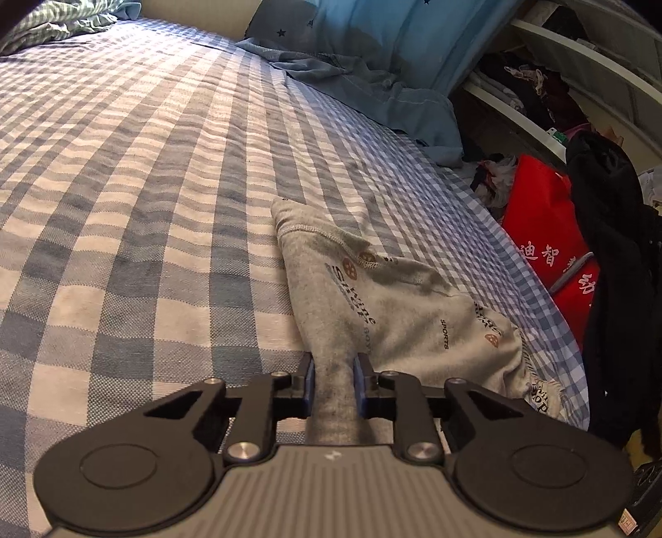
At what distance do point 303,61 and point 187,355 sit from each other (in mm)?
1031

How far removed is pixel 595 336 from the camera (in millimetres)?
444

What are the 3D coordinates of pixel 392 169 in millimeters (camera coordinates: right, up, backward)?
(116, 237, -581)

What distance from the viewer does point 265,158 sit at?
0.329 m

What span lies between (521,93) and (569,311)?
96.0 cm

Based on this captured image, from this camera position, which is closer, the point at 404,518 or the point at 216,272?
the point at 404,518

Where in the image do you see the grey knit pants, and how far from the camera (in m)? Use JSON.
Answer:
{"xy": [393, 306], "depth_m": 0.223}

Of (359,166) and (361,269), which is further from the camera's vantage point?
(359,166)

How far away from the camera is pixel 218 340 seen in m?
0.157

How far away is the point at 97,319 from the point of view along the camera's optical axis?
0.123 meters

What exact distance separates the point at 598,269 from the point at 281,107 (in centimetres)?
72.5

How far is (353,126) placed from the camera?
0.676m

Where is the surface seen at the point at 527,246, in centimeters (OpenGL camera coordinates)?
(47.0, 10.1, -63.8)

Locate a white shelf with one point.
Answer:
(550, 42)

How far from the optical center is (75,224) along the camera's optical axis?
0.144 m

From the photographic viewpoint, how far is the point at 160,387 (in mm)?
121

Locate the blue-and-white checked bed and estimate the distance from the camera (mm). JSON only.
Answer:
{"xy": [137, 199], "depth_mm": 188}

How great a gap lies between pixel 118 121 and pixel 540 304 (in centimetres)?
77.8

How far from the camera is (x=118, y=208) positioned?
0.565 ft

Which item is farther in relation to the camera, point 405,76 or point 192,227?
point 405,76
